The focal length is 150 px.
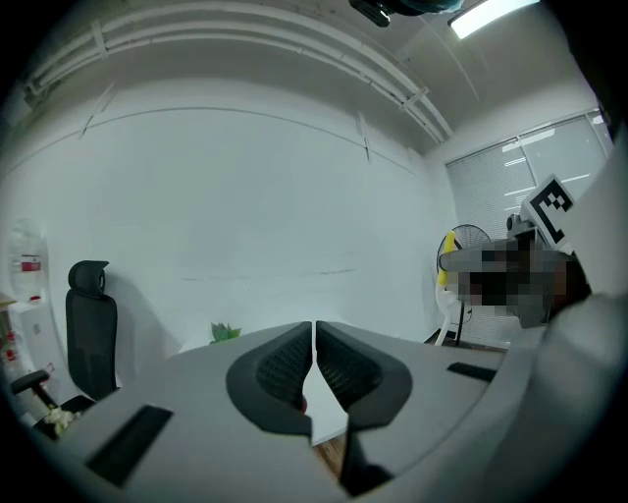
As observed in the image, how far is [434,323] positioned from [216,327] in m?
2.567

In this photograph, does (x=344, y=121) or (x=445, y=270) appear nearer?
(x=445, y=270)

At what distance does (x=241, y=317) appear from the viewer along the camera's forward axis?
28.63 inches

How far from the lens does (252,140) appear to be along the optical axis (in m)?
0.822

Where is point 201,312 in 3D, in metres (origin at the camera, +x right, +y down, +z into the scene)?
(-0.596, 0.336, 0.645)

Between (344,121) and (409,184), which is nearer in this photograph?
(344,121)

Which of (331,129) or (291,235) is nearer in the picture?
(291,235)

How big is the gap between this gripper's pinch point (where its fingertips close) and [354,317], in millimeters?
1069

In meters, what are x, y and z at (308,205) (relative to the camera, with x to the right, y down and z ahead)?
(-0.032, -0.291, 0.950)

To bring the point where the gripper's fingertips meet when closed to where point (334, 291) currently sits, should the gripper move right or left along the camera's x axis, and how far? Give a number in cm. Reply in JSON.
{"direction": "right", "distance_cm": 13.1}

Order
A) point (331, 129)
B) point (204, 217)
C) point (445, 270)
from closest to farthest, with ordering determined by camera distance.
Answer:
point (445, 270)
point (204, 217)
point (331, 129)

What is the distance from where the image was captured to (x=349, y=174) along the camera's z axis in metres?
1.131

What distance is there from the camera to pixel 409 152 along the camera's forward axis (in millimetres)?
1726

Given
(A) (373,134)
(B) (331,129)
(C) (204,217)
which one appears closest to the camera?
(C) (204,217)

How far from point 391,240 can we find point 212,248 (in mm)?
1382

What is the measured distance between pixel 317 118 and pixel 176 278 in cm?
159.2

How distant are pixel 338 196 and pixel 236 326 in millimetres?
1073

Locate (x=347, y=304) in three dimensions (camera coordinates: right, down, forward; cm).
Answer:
(24.6, 38.8, 101.0)

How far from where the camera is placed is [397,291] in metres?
1.274

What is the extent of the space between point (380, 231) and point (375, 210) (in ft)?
0.608

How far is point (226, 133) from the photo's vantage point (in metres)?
0.748

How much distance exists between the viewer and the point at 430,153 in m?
1.822

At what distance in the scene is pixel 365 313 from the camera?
1.077 m

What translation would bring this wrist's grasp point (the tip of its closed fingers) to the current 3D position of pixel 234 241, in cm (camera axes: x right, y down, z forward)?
(-44.0, -10.1, 63.9)

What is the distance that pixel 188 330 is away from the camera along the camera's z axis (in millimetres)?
605

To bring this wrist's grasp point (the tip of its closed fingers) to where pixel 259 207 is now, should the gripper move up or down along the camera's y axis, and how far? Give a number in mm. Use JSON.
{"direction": "up", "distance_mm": 300}

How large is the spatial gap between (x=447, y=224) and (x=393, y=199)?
4.119ft
